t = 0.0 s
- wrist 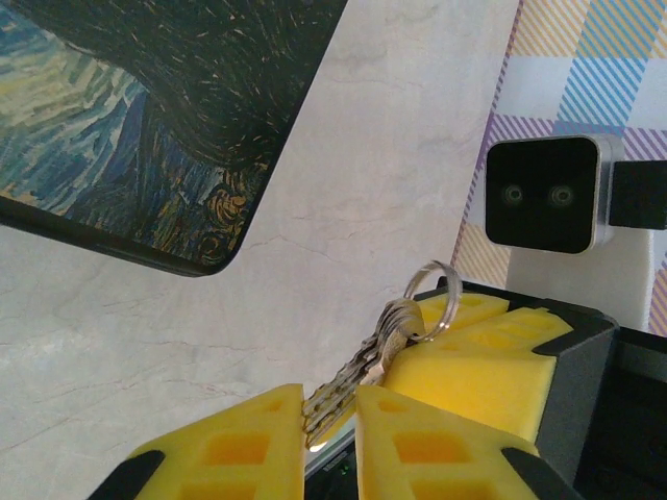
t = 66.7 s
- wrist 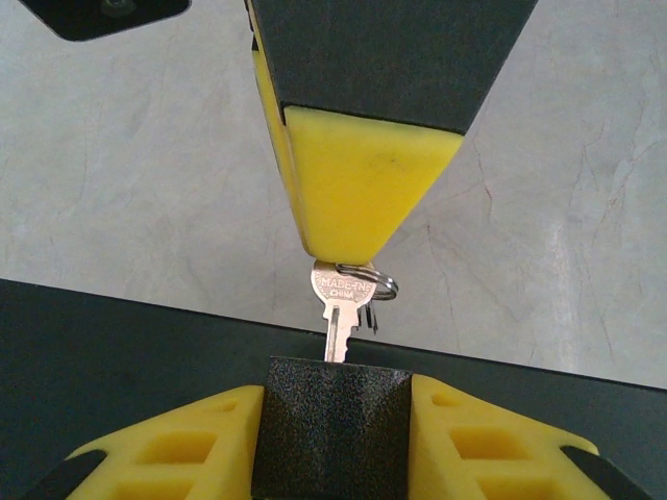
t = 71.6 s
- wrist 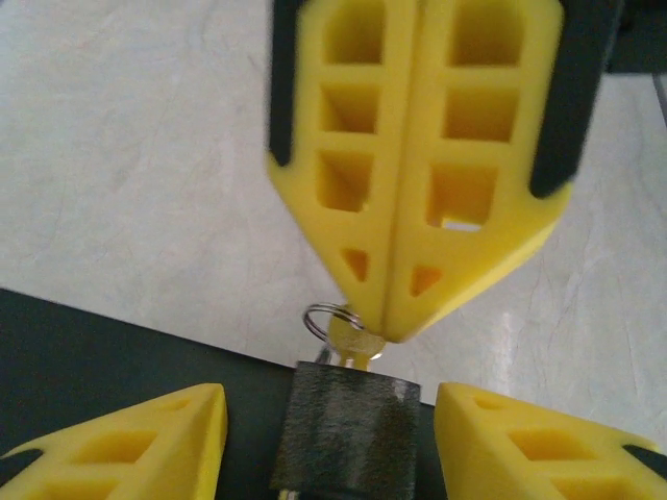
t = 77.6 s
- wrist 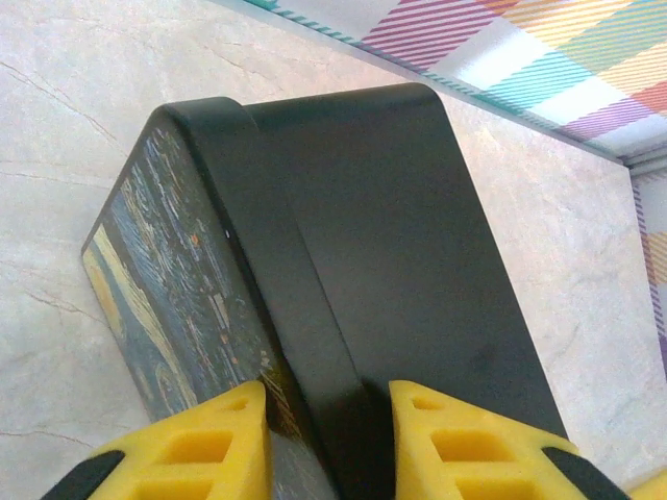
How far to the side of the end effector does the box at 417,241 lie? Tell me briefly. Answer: Something like 2.2 cm to the right.
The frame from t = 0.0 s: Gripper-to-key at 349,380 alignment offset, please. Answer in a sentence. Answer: Shift it 0.4 cm to the right and 0.5 cm up.
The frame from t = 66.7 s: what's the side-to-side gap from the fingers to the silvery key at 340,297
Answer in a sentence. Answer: It comes to 0.2 cm to the right.
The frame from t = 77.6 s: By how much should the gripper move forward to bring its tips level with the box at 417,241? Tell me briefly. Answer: 2.8 cm forward.
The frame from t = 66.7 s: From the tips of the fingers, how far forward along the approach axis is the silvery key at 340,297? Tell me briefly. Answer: Looks like 1.6 cm.
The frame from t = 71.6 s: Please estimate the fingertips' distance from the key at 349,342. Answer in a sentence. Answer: That's about 1.5 cm.
